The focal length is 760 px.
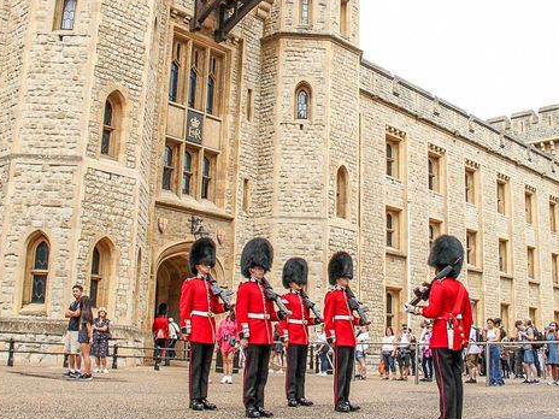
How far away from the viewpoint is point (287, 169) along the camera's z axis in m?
20.4

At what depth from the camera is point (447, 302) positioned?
23.1 feet

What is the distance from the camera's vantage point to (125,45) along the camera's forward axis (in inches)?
656

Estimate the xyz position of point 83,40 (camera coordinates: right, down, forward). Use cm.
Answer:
(-410, -355, 1608)

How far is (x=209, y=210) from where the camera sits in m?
19.5

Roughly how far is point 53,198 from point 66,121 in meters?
1.64

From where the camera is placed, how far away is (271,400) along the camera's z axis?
383 inches

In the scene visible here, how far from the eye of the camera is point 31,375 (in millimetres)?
12163

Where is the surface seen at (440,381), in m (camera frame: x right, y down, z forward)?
(1.46, 1.56, 6.90)

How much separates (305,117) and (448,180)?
9.21 m

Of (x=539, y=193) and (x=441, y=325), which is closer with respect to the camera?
(x=441, y=325)

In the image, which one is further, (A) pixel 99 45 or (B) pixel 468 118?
(B) pixel 468 118

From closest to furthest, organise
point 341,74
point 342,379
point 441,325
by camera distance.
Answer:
point 441,325
point 342,379
point 341,74

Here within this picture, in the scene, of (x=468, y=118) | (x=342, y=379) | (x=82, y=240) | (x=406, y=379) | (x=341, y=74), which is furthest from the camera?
(x=468, y=118)

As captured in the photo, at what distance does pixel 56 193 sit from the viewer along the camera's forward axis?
1536 cm

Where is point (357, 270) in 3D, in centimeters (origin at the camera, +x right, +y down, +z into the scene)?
(232, 181, 2264)

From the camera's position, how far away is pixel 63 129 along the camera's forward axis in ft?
51.5

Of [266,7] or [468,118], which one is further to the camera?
[468,118]

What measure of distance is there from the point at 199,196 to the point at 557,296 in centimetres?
2153

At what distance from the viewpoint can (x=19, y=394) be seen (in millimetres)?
8719

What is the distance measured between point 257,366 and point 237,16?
13.7 m

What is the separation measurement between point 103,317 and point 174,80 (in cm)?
814

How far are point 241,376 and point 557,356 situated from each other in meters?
6.68
